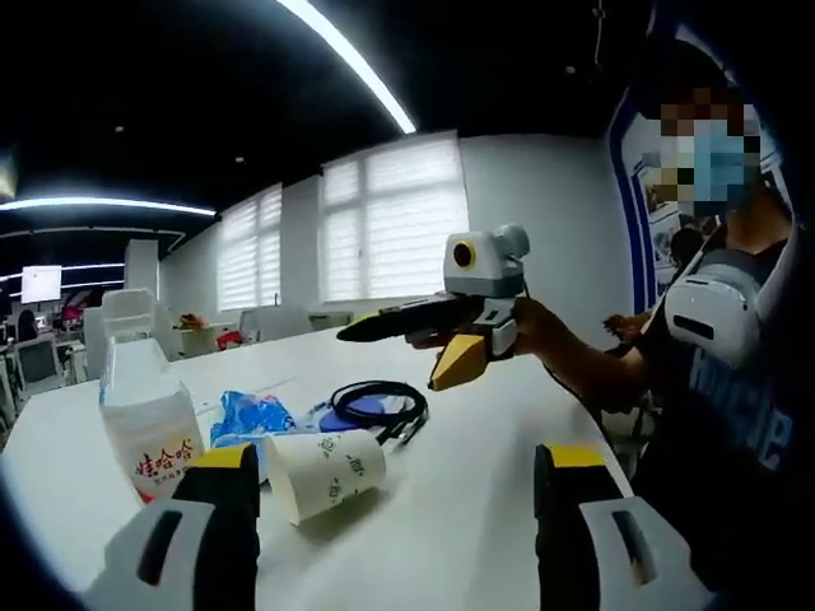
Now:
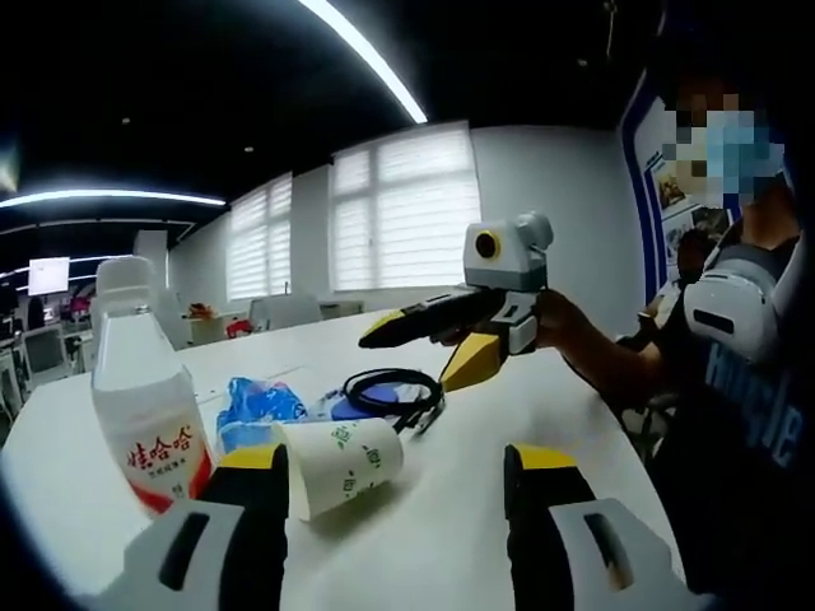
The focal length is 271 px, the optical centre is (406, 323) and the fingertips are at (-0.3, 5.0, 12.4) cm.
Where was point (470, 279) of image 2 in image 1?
[449, 287]
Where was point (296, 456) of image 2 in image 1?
[284, 465]
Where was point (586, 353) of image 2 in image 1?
[565, 359]
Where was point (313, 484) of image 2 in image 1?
[302, 491]
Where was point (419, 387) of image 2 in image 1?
[404, 399]
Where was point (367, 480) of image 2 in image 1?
[351, 487]
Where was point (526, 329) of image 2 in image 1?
[507, 331]
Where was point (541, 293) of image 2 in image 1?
[517, 300]
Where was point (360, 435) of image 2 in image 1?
[344, 446]
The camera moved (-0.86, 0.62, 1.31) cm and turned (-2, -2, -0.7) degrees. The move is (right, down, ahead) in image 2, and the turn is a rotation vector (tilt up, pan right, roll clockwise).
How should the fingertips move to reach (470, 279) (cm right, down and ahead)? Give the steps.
Match in image 1: (449, 287)
Lens distortion: too large to triangulate
Estimated depth: about 26.8 cm
Right of the camera: about 6.6 cm
Down from the camera: about -4.5 cm
Offset = (right, down, depth) - fingertips = (6.6, -4.5, 26.8) - (-0.3, 5.0, 12.4) = (6.9, -9.5, 14.4) cm
Between the fingers? no
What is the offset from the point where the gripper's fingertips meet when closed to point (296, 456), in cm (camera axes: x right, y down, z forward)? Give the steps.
Match in image 1: (284, 465)
Lens distortion: too large to triangulate
Estimated depth: about 13.3 cm
Right of the camera: about -6.3 cm
Down from the camera: about 7.6 cm
Offset = (right, down, depth) - fingertips = (-6.3, 7.6, 13.3) - (-0.3, 5.0, 12.4) = (-6.0, 2.6, 0.9) cm
Between the fingers? no
